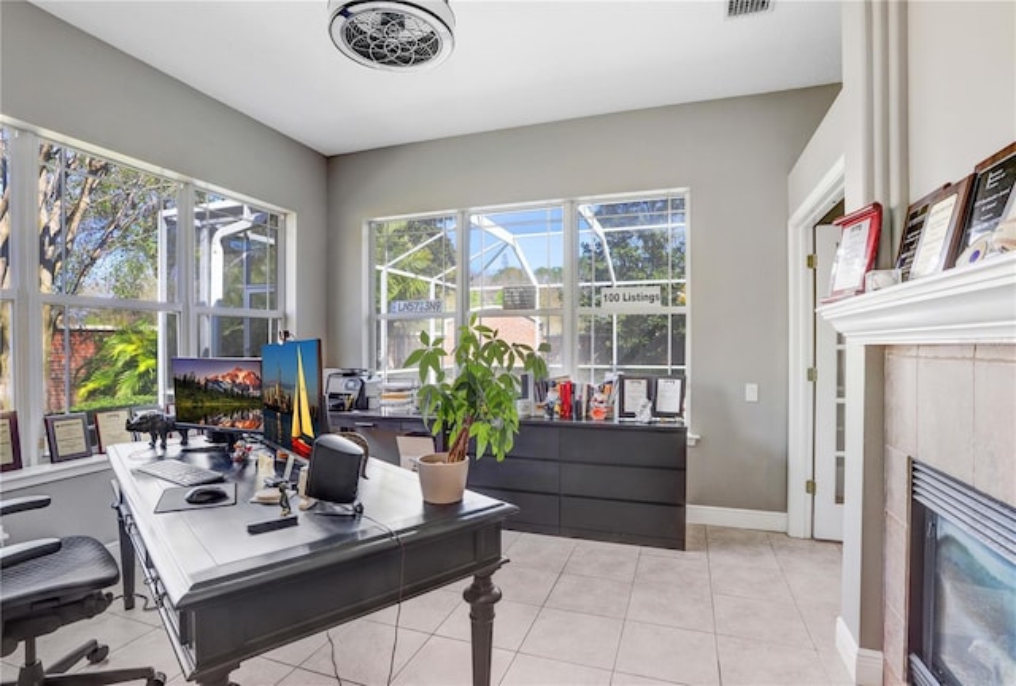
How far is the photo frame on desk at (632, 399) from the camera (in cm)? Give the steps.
Opposite edges: (634, 376), (634, 417)
Real size ~ 28.9 cm
Apparent size = 417 - 376 = 41 px
Focal length ~ 500 px
Distance = focal length * real size / apparent size = 500 * 28.9 / 41 = 352.4 cm
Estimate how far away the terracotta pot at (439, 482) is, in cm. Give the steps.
Opposite edges: (416, 465), (469, 465)
Real size ~ 16.7 cm
Apparent size = 469 - 416 = 53 px
Distance = focal length * real size / apparent size = 500 * 16.7 / 53 = 157.5 cm
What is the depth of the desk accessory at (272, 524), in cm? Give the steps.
Opposite edges: (246, 531), (298, 518)
Real size ~ 14.6 cm
Apparent size = sqrt((298 - 246)**2 + (531 - 518)**2) = 54 px
Distance = focal length * real size / apparent size = 500 * 14.6 / 54 = 135.2 cm
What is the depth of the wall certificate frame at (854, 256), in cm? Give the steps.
Opposite edges: (860, 208), (851, 295)
Real size ~ 32.6 cm
Apparent size = sqrt((860 - 851)**2 + (295 - 208)**2) = 87 px
Distance = focal length * real size / apparent size = 500 * 32.6 / 87 = 187.4 cm
